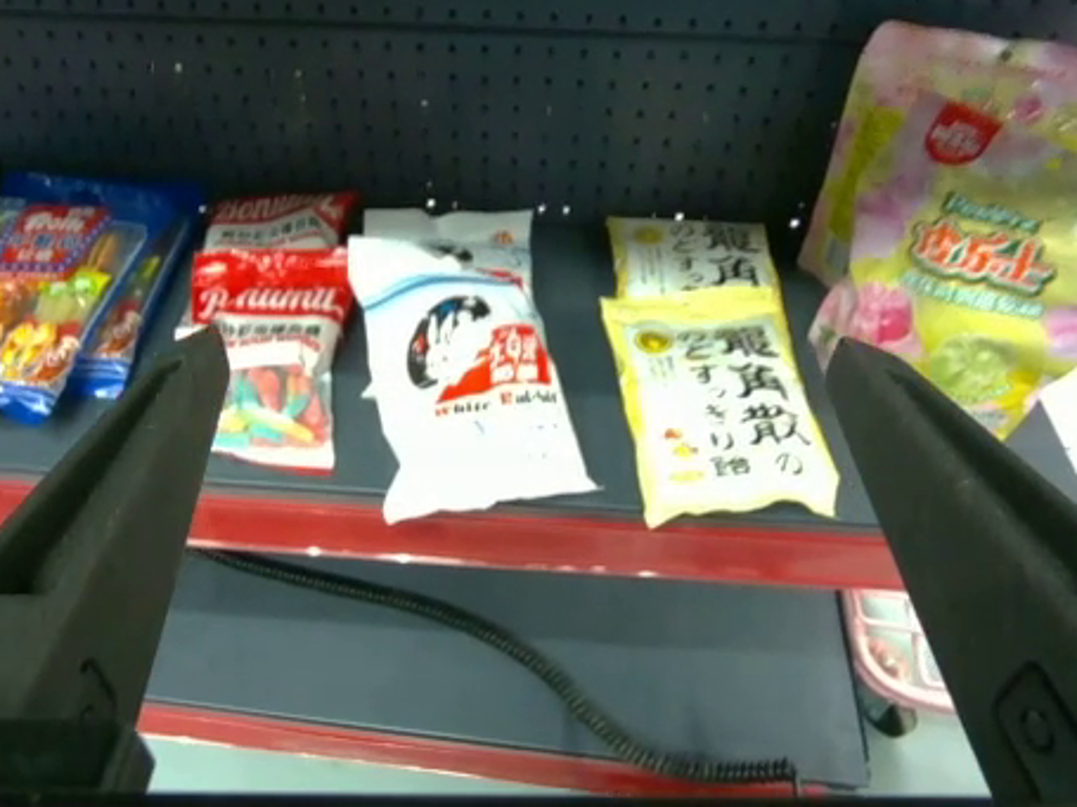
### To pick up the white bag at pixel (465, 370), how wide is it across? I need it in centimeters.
12.1 cm.

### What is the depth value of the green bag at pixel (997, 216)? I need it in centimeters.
45.3 cm.

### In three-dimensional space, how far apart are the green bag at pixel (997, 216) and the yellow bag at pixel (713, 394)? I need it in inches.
7.6 in.

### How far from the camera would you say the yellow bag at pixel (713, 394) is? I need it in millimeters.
531 mm.

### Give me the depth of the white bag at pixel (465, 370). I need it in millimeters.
517 mm.

